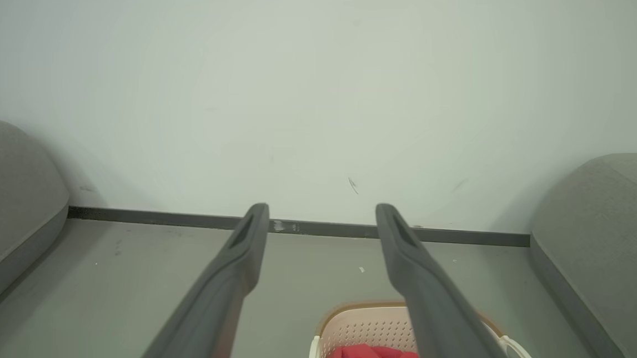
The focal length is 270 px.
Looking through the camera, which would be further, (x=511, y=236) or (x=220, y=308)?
(x=511, y=236)

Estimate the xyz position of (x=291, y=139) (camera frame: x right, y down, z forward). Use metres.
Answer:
(-0.062, -0.090, 0.636)

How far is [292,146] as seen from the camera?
64.7cm

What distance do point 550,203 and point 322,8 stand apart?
0.632 m

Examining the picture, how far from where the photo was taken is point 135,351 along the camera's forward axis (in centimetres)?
50.5

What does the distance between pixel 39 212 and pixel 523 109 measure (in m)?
1.076

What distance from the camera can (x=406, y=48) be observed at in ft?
1.678

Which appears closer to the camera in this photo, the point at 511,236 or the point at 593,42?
the point at 593,42

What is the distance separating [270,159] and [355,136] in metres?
0.213

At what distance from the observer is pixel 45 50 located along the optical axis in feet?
1.878

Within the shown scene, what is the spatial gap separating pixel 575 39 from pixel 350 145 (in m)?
0.469

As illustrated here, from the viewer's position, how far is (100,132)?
0.669 m

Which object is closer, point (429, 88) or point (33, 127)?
point (429, 88)

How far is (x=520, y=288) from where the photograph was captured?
0.640 m

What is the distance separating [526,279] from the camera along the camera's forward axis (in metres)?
0.662

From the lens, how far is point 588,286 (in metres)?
0.469

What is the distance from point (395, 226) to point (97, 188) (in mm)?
928

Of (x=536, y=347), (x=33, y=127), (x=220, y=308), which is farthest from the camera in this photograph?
(x=33, y=127)

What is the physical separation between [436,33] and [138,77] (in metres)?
0.618

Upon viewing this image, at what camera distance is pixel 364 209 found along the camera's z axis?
0.726m

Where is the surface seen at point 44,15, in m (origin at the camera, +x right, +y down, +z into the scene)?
(-0.563, -0.335, 0.534)

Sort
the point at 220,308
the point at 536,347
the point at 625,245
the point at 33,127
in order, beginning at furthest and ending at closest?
1. the point at 33,127
2. the point at 536,347
3. the point at 625,245
4. the point at 220,308

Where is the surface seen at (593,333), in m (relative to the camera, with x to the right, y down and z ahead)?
(0.507, 0.287, 0.468)
